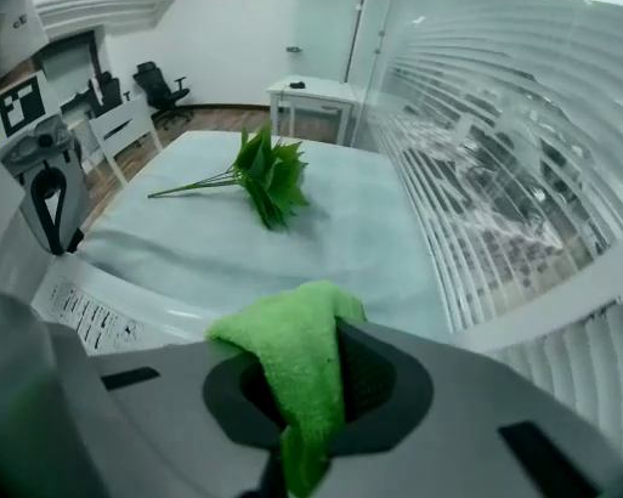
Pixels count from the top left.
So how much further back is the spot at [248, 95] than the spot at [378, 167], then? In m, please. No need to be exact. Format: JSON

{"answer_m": 1.90}

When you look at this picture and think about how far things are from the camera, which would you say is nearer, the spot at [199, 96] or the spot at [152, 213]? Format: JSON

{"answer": "spot at [152, 213]"}

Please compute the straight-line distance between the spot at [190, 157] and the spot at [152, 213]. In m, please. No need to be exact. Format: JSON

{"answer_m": 0.18}

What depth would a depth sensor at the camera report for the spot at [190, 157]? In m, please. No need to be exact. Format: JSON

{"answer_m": 0.35}

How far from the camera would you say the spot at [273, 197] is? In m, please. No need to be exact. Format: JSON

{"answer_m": 0.25}

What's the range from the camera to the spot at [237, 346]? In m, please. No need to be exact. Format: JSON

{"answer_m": 0.07}

